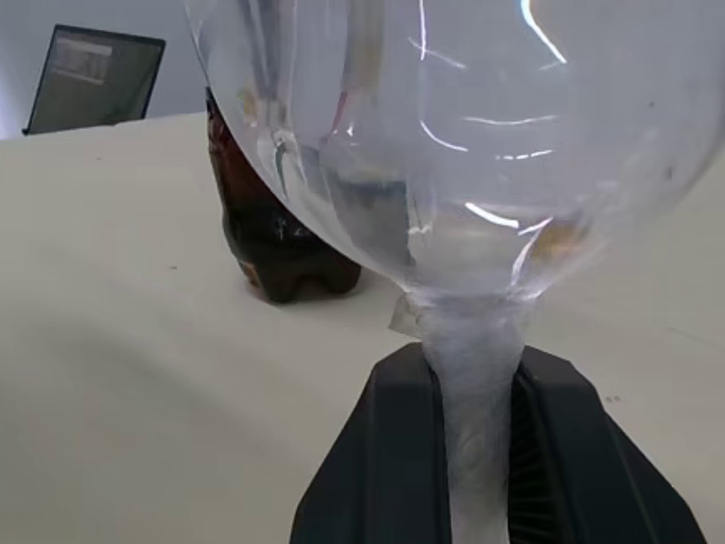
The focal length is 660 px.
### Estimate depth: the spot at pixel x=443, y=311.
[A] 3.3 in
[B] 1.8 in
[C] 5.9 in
A

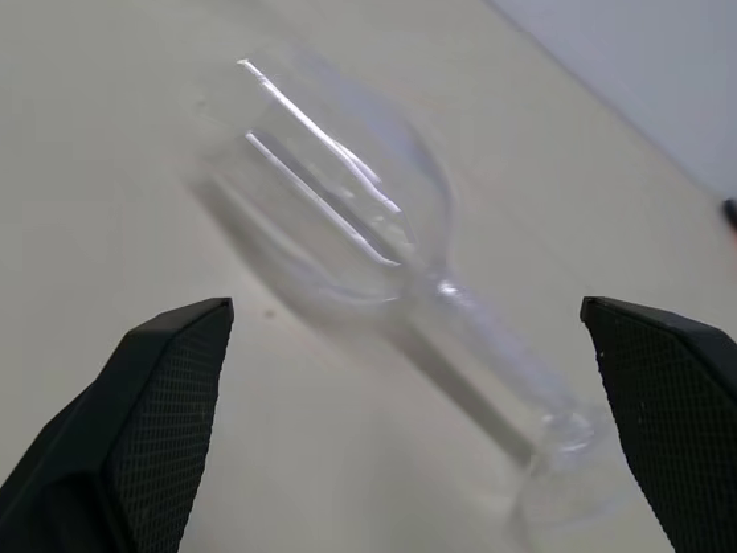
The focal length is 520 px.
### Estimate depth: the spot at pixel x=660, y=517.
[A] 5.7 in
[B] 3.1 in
B

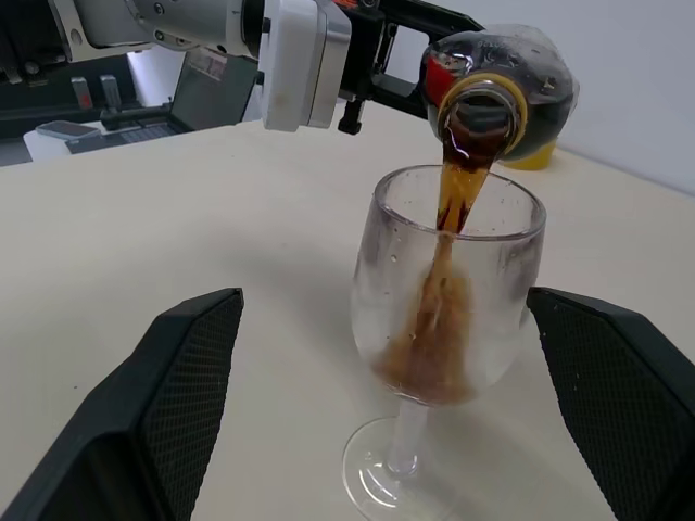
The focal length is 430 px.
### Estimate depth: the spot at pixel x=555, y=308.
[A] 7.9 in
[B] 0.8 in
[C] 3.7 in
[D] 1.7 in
C

